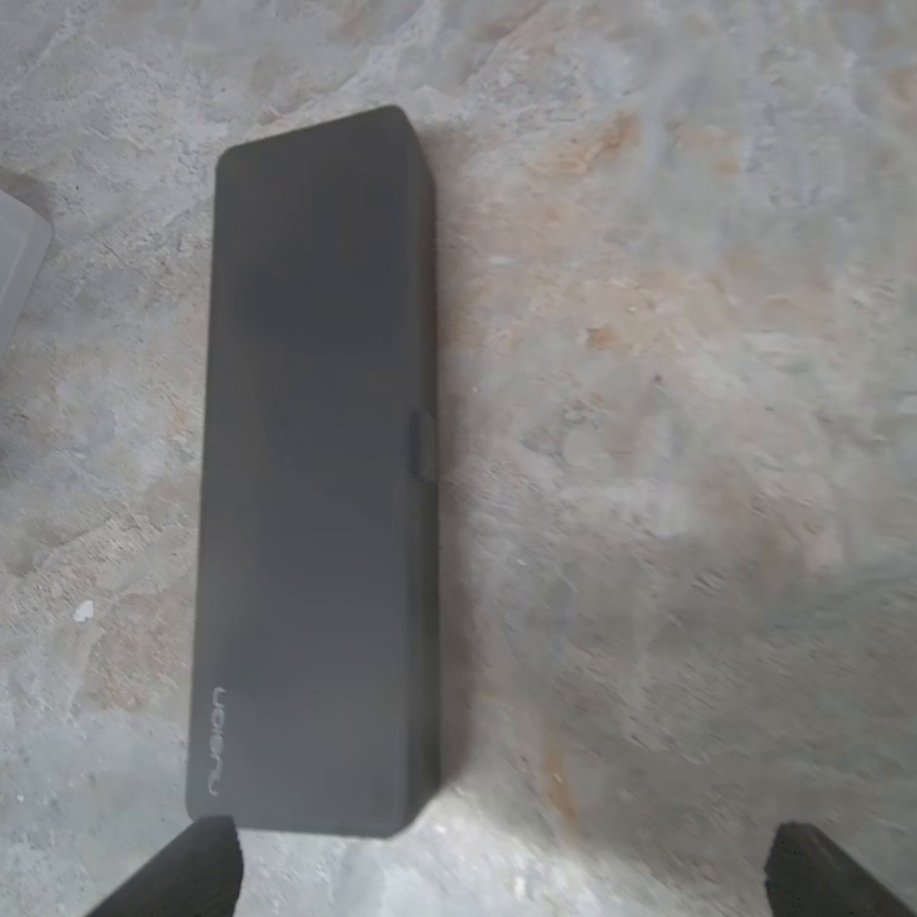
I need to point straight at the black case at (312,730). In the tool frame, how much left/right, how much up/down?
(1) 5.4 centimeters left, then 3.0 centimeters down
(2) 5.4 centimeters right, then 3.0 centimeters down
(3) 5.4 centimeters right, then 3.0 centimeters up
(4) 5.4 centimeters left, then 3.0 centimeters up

(1) 5.4 centimeters left, then 3.0 centimeters down

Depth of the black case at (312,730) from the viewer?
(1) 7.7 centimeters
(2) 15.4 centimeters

(2) 15.4 centimeters

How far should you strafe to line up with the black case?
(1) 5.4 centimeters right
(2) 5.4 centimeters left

(2) 5.4 centimeters left

